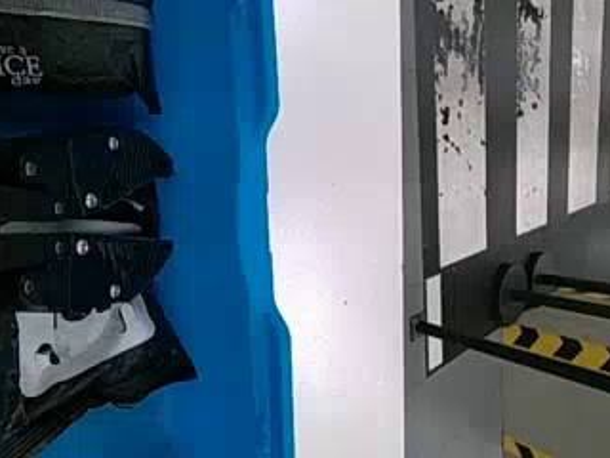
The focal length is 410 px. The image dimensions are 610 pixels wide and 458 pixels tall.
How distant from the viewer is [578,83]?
240.3cm

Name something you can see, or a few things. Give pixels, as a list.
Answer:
- black packet (157,365)

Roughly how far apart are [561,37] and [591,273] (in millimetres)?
1574

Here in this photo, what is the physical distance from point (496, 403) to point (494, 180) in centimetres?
113.7

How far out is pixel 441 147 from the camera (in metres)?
1.631

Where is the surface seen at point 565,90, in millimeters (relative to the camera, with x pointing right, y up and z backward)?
(1441, 768, -2303)

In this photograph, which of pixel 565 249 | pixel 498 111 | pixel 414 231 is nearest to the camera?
pixel 414 231

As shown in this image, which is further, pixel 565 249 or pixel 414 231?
pixel 565 249

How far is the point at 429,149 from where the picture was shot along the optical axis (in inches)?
62.43

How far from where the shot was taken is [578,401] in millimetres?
2011

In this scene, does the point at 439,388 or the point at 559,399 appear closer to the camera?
the point at 439,388

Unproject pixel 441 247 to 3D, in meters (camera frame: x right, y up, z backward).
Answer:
(0.554, -0.074, -1.695)

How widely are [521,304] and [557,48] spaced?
136.6 cm

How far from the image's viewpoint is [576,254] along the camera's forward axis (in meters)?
2.634

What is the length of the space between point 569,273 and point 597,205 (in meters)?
0.581

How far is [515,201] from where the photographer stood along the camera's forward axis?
2.059 metres

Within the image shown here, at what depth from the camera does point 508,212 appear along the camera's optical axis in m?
2.016

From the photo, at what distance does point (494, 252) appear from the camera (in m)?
1.974
